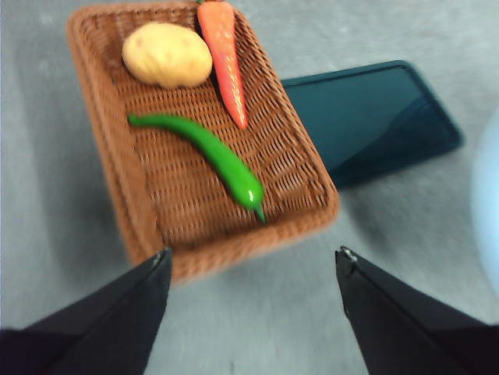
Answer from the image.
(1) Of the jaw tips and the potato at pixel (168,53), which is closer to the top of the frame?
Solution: The potato at pixel (168,53).
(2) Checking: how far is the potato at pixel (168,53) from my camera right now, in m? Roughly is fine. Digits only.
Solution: 0.36
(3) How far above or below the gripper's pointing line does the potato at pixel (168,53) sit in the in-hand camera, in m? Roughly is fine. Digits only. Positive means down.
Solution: -0.07
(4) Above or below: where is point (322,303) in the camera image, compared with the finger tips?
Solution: Below.
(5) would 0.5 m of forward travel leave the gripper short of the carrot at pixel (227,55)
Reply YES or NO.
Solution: NO.
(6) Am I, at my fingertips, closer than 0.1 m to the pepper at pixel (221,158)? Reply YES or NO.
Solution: NO.
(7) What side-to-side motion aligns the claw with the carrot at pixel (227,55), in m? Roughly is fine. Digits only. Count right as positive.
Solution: -0.03
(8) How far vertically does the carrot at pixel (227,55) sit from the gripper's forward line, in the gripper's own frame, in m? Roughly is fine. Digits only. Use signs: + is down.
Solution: -0.07
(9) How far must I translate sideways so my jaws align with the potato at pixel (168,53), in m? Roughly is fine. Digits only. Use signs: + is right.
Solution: -0.09
